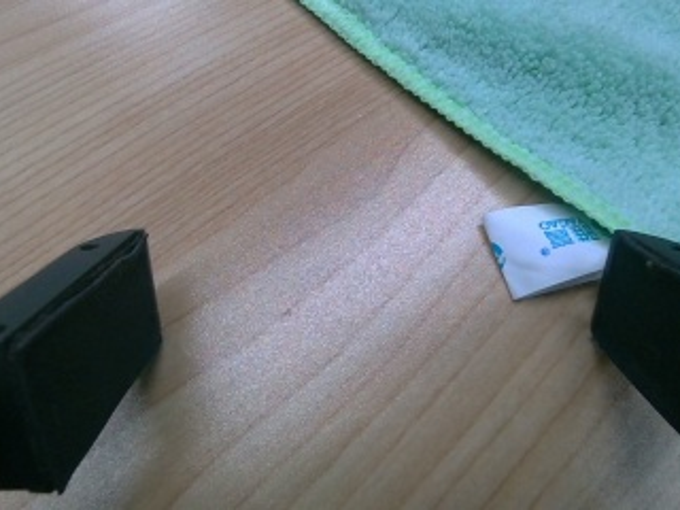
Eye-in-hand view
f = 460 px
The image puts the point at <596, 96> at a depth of 118 millimeters.
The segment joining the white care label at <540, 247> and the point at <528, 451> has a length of 43 millimeters.
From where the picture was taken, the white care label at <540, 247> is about 102 millimeters away.
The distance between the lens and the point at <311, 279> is 102 millimeters.
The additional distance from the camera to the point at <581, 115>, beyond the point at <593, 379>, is 25 millimeters.
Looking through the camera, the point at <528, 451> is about 88 millimeters away.
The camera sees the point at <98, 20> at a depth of 133 millimeters.
